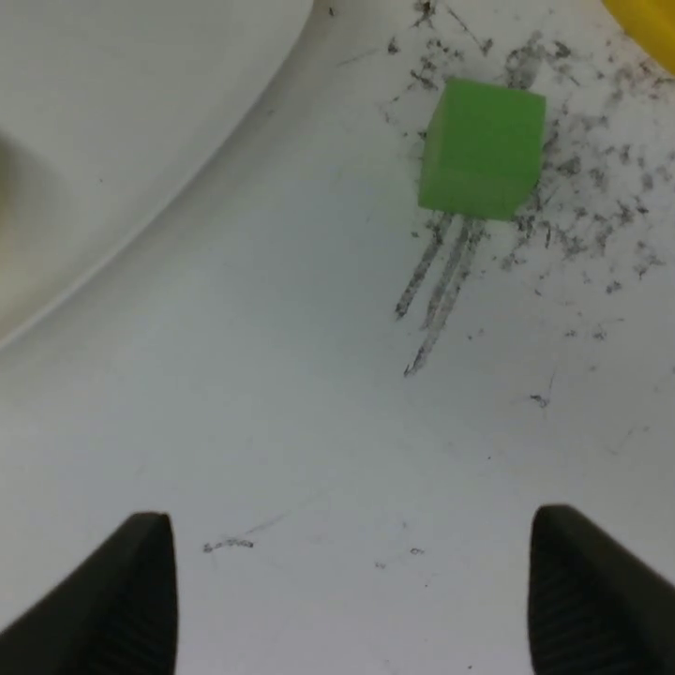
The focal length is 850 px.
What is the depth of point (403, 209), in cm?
32.1
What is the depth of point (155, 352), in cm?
29.9
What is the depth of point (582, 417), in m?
0.306
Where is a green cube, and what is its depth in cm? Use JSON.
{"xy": [479, 179], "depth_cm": 29.3}
